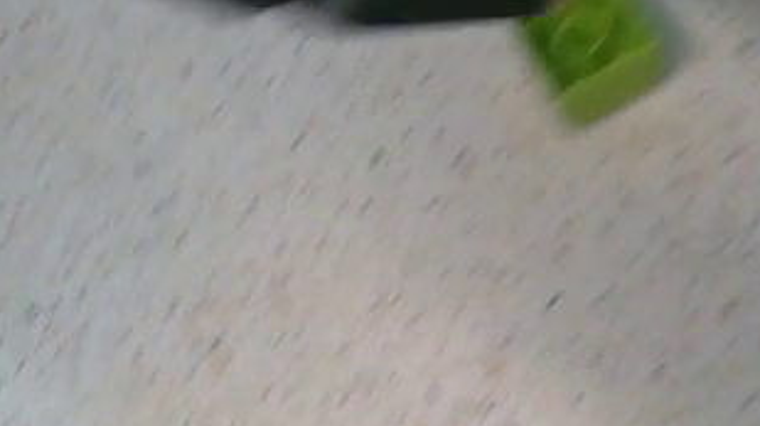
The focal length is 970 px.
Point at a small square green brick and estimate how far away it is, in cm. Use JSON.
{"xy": [596, 48], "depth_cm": 26.2}
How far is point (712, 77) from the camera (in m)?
0.274
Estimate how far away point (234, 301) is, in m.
0.290
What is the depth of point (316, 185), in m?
0.294
